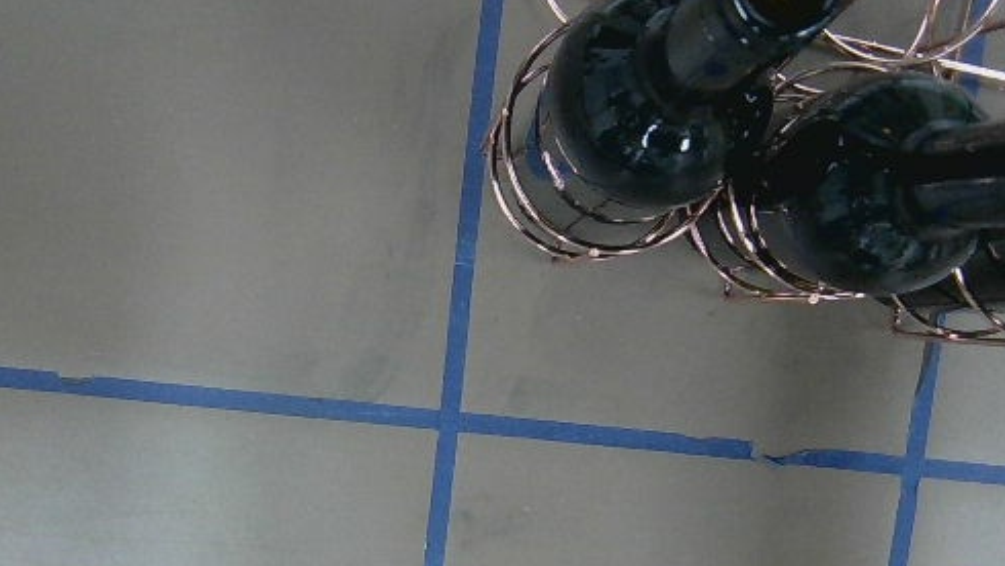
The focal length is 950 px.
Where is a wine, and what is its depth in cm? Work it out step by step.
Pixel: (876, 193)
Edges: (902, 74), (966, 260)
Apparent size = sqrt((966 - 902)^2 + (260 - 74)^2) = 197 px
True size: about 6.3 cm
Distance = focal length * true size / apparent size = 950 * 6.3 / 197 = 30.4 cm
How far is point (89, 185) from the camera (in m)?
0.446
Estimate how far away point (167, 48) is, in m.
0.441
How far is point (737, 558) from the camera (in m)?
0.482
